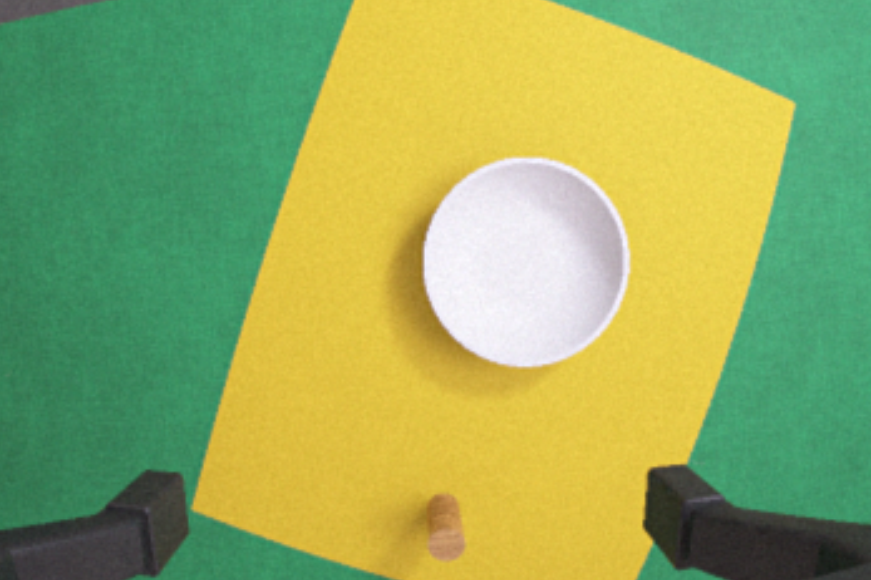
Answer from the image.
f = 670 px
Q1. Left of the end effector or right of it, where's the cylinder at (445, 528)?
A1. Pretty sure it's right.

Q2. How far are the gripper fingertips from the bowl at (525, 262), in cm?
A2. About 31.6 centimeters.

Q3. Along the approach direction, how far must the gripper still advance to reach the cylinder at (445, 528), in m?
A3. Around 0.251 meters to go.

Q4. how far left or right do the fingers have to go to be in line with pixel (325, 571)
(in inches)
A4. That's 2.5 inches left.

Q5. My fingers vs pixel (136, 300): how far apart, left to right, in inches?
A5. 7.6 inches left, more or less.

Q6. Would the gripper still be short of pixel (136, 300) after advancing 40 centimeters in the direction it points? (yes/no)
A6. no

